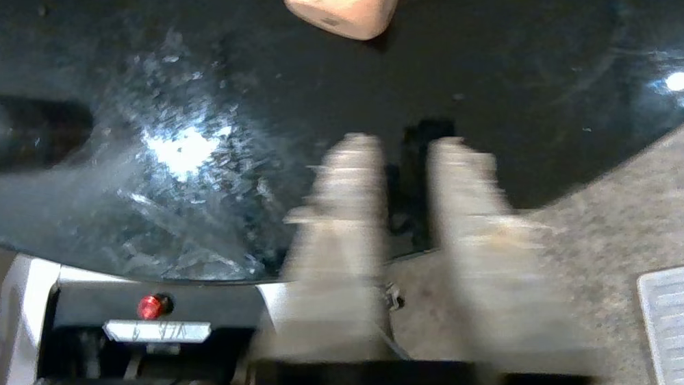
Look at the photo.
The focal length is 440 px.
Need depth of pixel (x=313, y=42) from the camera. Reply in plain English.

The estimated depth of pixel (x=313, y=42) from the camera is 270 mm.

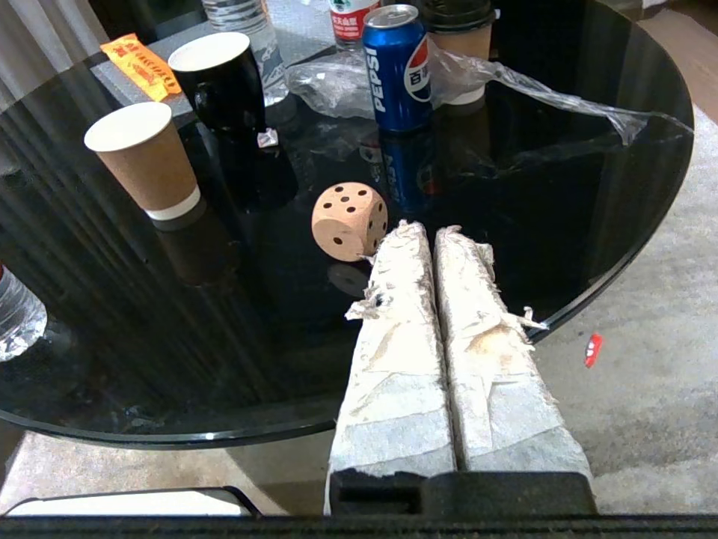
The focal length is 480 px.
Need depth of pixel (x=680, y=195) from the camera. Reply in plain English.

The estimated depth of pixel (x=680, y=195) from the camera is 1002 mm.

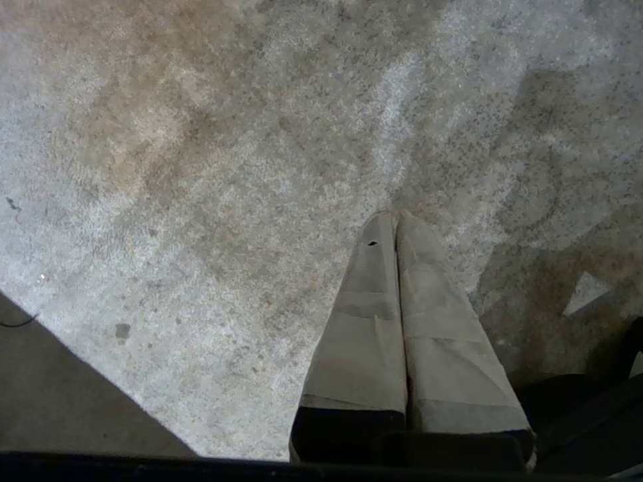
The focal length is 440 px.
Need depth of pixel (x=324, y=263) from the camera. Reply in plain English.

The estimated depth of pixel (x=324, y=263) from the camera is 515 mm.

